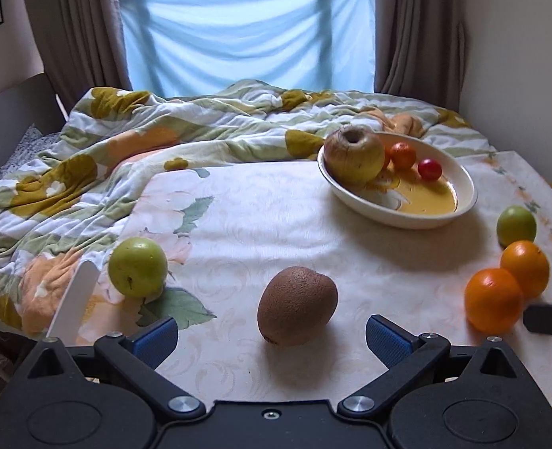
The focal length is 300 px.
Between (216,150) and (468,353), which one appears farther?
(216,150)

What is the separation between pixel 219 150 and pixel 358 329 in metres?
0.654

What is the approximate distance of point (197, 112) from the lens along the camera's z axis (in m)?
0.889

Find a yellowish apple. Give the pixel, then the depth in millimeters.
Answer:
[353,155], 304 millimeters

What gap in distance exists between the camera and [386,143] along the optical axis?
397 millimetres

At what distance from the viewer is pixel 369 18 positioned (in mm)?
1204

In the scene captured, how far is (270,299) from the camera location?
7.76 inches

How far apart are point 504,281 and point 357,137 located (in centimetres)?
21.5

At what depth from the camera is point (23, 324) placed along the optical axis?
0.472 meters

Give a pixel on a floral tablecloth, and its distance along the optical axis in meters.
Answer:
(264, 220), 0.312 meters

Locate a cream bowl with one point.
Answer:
(458,208)

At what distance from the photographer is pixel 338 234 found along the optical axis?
0.950 feet

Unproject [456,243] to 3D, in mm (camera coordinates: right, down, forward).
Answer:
(191, 16, 272)

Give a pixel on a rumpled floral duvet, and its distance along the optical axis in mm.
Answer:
(113,153), 801 mm

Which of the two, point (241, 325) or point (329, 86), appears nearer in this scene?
point (241, 325)

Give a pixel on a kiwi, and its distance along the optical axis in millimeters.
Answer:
(298, 306), 189 millimeters

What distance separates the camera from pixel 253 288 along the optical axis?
24.6 cm

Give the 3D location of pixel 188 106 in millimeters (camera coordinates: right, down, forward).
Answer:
(-281, -386, 879)

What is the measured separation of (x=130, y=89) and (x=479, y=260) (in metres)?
1.572

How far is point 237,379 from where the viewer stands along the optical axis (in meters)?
0.185

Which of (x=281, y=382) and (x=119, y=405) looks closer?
(x=119, y=405)

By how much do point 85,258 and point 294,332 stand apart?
0.550 m
